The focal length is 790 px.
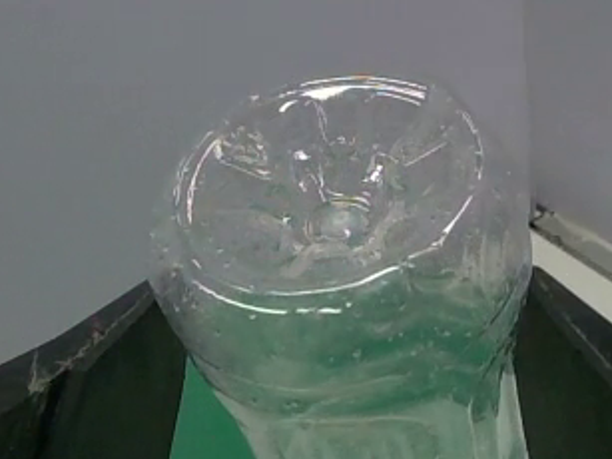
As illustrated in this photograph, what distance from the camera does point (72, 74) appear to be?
522 millimetres

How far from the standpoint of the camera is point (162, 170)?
1.939 ft

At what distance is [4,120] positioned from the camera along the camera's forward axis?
1.686ft

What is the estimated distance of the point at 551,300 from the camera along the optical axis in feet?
0.399

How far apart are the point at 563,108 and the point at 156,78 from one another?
15.67 inches

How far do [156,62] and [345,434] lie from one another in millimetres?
439

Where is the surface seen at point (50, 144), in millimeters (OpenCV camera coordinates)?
(-169, -57, 538)

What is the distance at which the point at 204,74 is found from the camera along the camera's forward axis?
1.875 feet

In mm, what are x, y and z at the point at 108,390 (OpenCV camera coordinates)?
(-26, 21, 108)

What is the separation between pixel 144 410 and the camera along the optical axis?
123mm

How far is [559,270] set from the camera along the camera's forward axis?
0.771m

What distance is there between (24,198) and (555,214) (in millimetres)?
542

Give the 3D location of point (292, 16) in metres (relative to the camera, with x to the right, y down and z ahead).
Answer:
(-0.010, -0.159, 0.587)

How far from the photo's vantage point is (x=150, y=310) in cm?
12.8

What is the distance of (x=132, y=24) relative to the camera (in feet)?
1.726

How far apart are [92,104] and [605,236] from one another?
0.520 m

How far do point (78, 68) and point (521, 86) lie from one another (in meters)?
0.433
